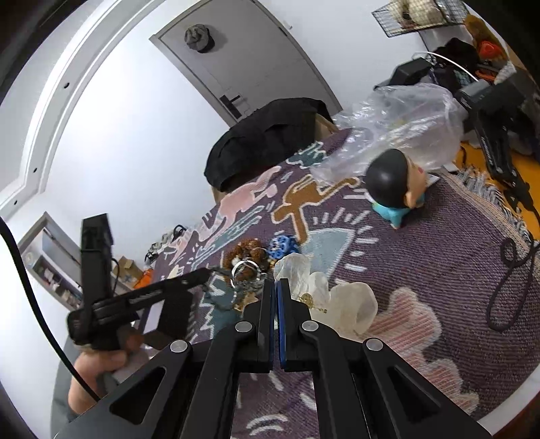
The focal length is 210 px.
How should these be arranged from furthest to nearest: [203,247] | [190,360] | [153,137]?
[153,137], [203,247], [190,360]

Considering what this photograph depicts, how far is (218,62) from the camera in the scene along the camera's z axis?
3.864 ft

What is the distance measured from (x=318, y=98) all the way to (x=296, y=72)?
0.964 ft

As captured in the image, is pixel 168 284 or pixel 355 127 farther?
pixel 355 127

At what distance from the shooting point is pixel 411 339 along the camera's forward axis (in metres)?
0.130

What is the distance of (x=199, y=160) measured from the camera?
1662 millimetres

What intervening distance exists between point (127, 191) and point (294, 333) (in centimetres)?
225.6

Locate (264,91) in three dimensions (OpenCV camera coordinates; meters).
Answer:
(-0.068, -1.122, 1.374)

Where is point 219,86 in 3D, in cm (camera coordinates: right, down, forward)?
(-42.7, -114.9, 130.4)

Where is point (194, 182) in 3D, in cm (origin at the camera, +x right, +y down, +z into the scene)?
(-72.2, -45.9, 177.5)

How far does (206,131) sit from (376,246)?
1.703 m

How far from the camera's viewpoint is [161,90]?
48.72 inches

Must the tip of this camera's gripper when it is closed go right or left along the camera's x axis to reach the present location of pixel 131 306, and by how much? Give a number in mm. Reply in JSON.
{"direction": "left", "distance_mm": 127}

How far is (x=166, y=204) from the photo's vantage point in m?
1.855

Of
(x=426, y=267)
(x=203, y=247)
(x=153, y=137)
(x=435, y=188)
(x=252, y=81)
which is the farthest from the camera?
(x=153, y=137)

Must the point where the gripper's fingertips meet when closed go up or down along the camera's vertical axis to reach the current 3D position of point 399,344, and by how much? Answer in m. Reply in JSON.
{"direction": "down", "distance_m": 0.058}

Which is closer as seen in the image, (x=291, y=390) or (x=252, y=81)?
(x=291, y=390)

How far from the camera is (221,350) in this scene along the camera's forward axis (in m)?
0.065

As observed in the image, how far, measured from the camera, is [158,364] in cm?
5.4

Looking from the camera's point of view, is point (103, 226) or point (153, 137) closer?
point (103, 226)

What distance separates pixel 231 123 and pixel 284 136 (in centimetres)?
112.3

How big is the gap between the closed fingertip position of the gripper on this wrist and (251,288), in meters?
0.172

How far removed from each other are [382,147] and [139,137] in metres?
1.965

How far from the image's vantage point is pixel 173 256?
633mm

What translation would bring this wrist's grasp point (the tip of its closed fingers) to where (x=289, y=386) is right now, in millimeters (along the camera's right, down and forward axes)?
(15, 116, 37)

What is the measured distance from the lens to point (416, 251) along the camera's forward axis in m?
0.177

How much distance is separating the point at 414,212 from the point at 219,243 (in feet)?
1.312
